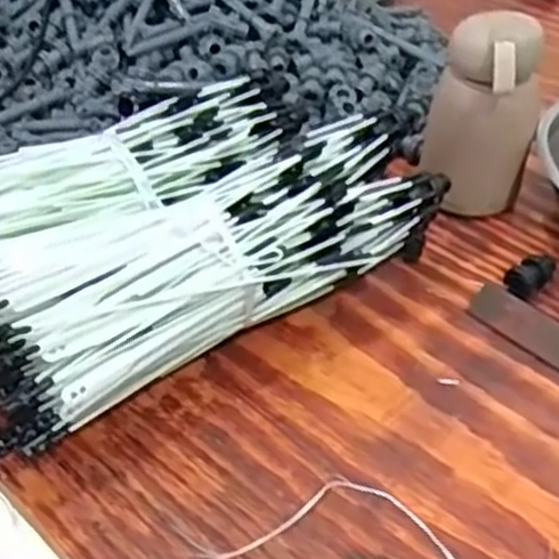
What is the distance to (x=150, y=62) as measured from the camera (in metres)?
0.809

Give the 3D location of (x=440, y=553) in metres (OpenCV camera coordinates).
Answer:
(0.089, 0.152, 0.479)

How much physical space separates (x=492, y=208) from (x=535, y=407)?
0.676 ft

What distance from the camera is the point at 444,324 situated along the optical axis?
62.7 centimetres

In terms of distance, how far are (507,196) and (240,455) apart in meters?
0.334

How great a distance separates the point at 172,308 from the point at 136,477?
0.348 feet

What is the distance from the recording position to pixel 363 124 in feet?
1.945

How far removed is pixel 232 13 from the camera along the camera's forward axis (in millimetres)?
829

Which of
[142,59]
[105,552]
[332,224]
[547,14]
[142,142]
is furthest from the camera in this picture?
[547,14]

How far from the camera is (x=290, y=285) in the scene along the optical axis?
564 mm

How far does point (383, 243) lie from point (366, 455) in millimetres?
148

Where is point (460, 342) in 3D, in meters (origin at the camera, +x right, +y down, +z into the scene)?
(0.125, 0.045, 0.613)

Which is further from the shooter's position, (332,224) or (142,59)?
(142,59)

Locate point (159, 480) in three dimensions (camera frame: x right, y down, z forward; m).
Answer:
(-0.073, 0.122, 0.515)

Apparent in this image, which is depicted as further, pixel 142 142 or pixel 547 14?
pixel 547 14

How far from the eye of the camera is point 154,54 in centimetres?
81.6

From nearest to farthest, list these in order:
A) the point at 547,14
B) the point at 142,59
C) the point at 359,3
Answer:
1. the point at 142,59
2. the point at 359,3
3. the point at 547,14

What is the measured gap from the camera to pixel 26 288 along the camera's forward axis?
0.495m

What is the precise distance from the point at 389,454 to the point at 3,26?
2.036 ft

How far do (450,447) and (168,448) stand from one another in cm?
17.4

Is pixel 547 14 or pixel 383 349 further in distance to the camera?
pixel 547 14

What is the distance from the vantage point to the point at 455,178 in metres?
0.687

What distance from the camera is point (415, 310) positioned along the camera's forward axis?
637 mm
